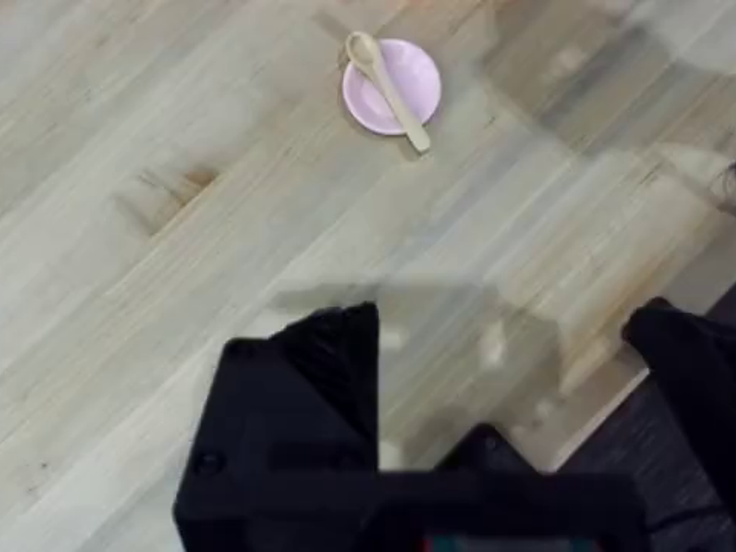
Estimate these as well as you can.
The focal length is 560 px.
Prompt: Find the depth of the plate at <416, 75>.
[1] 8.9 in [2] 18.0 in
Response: [2] 18.0 in

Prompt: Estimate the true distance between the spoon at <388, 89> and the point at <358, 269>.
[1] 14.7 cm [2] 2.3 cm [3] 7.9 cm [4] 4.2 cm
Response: [1] 14.7 cm

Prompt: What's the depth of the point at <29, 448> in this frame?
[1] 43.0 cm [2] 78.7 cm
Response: [1] 43.0 cm

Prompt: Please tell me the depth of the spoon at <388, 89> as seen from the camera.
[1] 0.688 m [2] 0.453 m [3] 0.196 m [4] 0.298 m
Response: [2] 0.453 m

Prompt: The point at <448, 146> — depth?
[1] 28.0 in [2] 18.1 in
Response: [2] 18.1 in

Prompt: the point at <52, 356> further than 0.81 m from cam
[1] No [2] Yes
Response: [1] No

